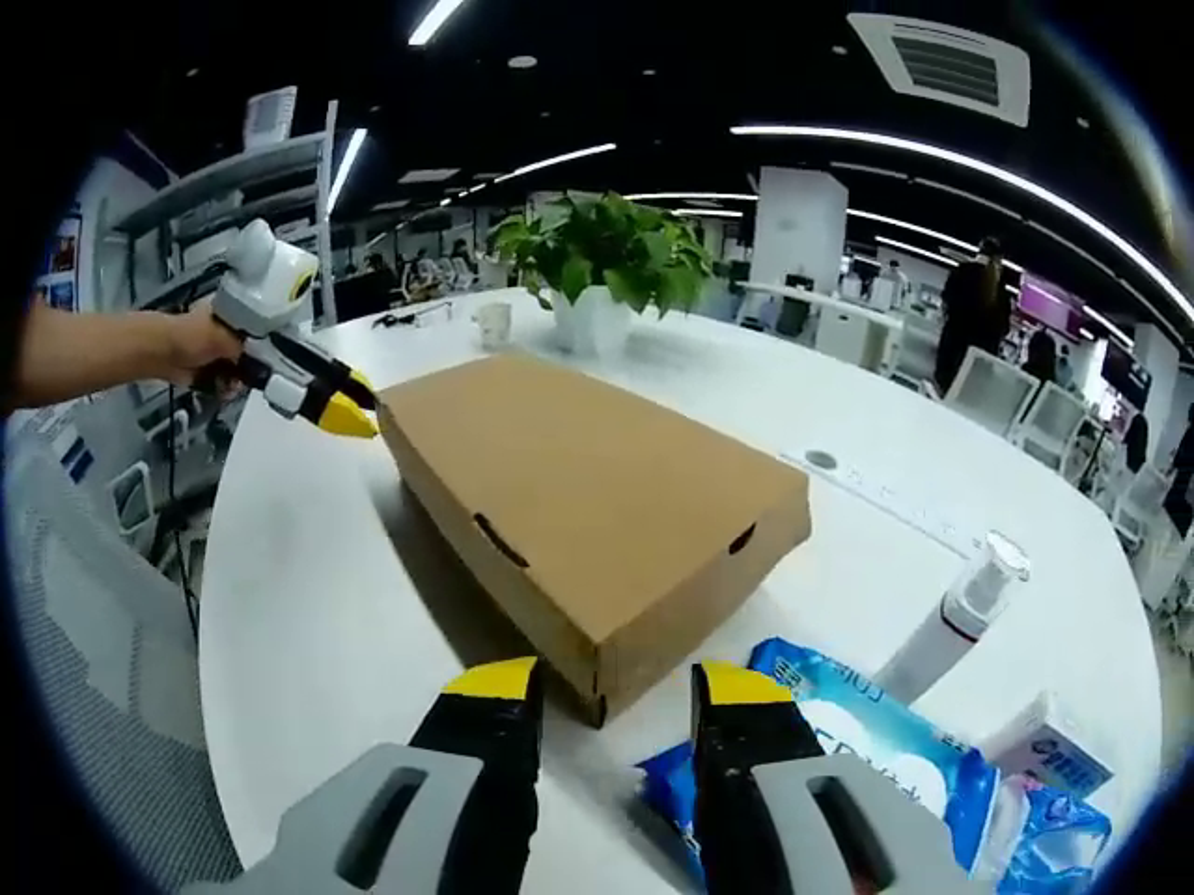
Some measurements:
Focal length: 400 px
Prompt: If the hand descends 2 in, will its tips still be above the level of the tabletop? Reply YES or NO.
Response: YES.

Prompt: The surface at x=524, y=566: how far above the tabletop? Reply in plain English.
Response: The surface at x=524, y=566 is 3.8 in above the tabletop.

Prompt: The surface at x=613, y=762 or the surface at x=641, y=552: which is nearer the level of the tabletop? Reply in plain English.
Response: Of the surface at x=613, y=762 and the surface at x=641, y=552, the surface at x=613, y=762 is lower.

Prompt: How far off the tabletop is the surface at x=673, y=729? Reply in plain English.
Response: The surface at x=673, y=729 is 0.0 in above the tabletop.

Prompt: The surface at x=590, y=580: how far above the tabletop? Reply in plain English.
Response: The surface at x=590, y=580 is 3.8 in above the tabletop.

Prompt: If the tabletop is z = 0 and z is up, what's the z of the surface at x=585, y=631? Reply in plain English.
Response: Relative to the tabletop, the height of the surface at x=585, y=631 is 3.8 in.

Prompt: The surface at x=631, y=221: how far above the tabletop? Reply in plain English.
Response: The surface at x=631, y=221 is 9.5 in above the tabletop.

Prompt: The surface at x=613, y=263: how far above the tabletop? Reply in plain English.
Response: Measured up from the tabletop, the surface at x=613, y=263 is at 6.6 in.

